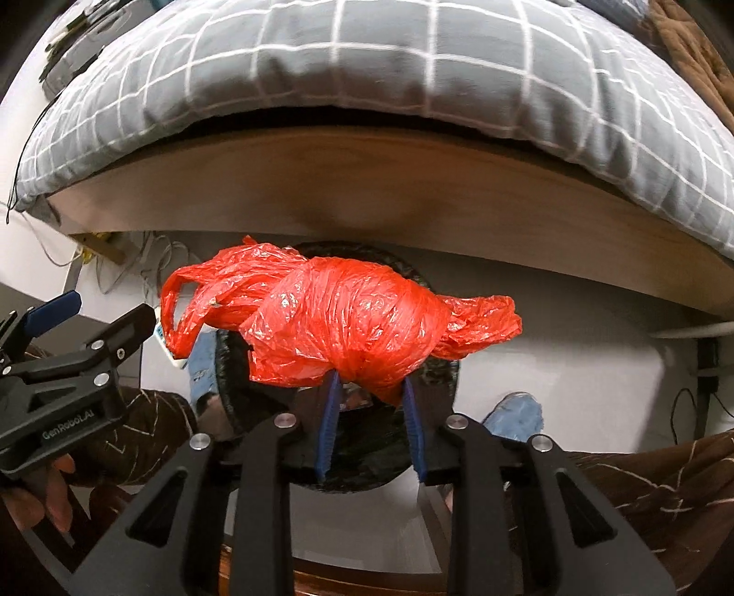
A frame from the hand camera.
1. How far is the bin located at (x=442, y=372) located from the crumpled red plastic bag located at (x=349, y=321)?
Close to 231 millimetres.
2. closest to cam between the crumpled red plastic bag located at (x=349, y=321) and the bin located at (x=442, y=372)?
The crumpled red plastic bag is closer to the camera.
3. Which of these is closer to the viewer: the point at (x=477, y=372) or the point at (x=258, y=148)?
the point at (x=258, y=148)
4. Determine the distance from the point at (x=288, y=306) to the point at (x=477, y=372).
Roughly 493 millimetres in a straight line.
5. What's the spatial distance between the point at (x=279, y=354) and the point at (x=549, y=233)?
I'd say 266 millimetres.
6. camera to the point at (x=288, y=306) longer than camera to the point at (x=549, y=233)? Write 1 for yes and 0 for no.
0
